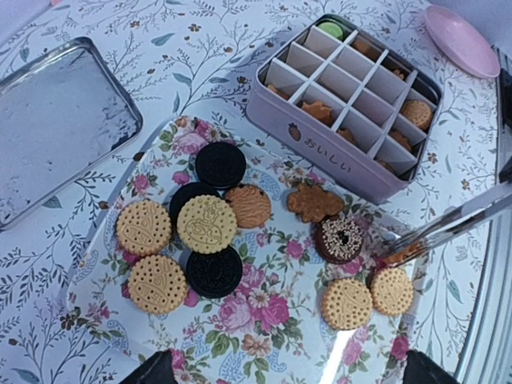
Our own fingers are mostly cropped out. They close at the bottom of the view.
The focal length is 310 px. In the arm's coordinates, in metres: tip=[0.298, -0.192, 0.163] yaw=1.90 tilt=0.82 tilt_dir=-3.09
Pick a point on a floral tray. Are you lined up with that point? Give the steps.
Floral tray: at (264, 355)
Going straight down, the gripper lands at: (236, 338)
Gap right in the picture ≈ 0.024 m
Gap up in the picture ≈ -0.014 m
Picture right, in the arm's axes = (cos(yaw), sin(yaw)) = (cos(1.90), sin(1.90)) = (-0.323, 0.946)
Picture up, in the arm's axes = (-sin(yaw), cos(yaw)) = (-0.946, -0.323)
Move = gap right × picture right + gap up × picture up = 0.024 × (-0.323, 0.946) + (-0.014) × (-0.946, -0.323) = (0.005, 0.027) m
Goal = tip + move = (0.298, -0.192) + (0.005, 0.027) = (0.303, -0.165) m
Distance to move = √(0.005² + 0.027²) = 0.027 m
Lined up (within 0.02 m)? 0.027 ≥ 0.02, so no
